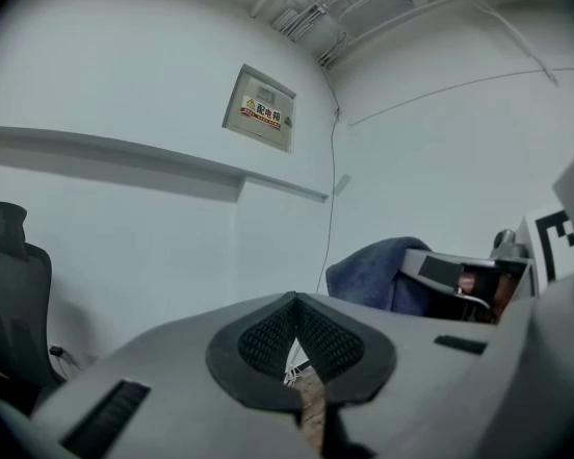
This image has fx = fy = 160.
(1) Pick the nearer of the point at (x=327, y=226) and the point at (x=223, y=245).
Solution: The point at (x=223, y=245)
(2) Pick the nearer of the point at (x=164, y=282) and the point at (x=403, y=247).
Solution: The point at (x=403, y=247)
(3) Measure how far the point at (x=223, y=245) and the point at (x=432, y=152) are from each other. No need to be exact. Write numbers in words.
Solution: One thousand three hundred eighty-seven millimetres
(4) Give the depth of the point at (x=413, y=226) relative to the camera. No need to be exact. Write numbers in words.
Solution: Seven hundred seventy-seven millimetres
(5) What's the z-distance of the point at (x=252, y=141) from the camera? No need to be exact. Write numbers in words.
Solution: Seven hundred eighty-six millimetres
